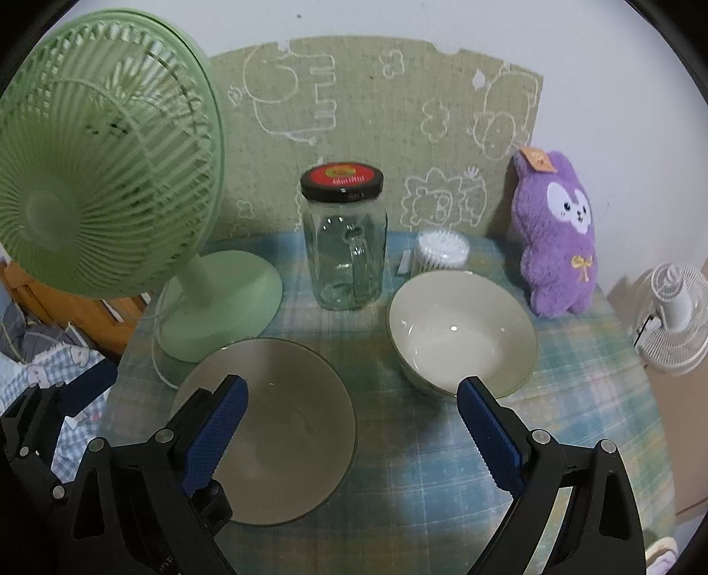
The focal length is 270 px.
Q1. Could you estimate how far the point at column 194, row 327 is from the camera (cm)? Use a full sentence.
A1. The point at column 194, row 327 has a depth from the camera of 25.4 cm.

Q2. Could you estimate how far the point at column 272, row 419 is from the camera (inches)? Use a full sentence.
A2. From the lens, the point at column 272, row 419 is about 7.1 in away.

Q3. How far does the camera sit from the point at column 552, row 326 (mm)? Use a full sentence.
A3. From the viewpoint of this photo, the point at column 552, row 326 is 270 mm away.

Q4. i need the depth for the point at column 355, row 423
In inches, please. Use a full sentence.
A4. The point at column 355, row 423 is at a depth of 5.6 in.

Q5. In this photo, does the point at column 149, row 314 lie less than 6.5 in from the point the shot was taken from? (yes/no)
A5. no

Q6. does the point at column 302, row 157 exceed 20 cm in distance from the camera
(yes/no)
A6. yes

